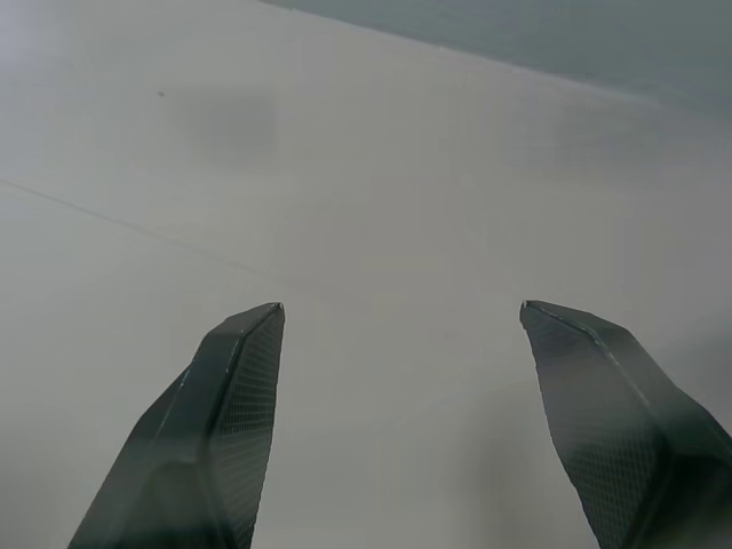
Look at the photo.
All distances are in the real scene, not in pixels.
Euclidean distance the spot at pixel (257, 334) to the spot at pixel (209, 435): 2.2cm.
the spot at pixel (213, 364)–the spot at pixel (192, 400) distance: 0.7cm.
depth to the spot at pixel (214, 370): 6.9cm.
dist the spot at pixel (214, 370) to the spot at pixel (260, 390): 1.3cm.
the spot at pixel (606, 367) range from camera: 6.9cm.
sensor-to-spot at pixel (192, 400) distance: 6.4cm.
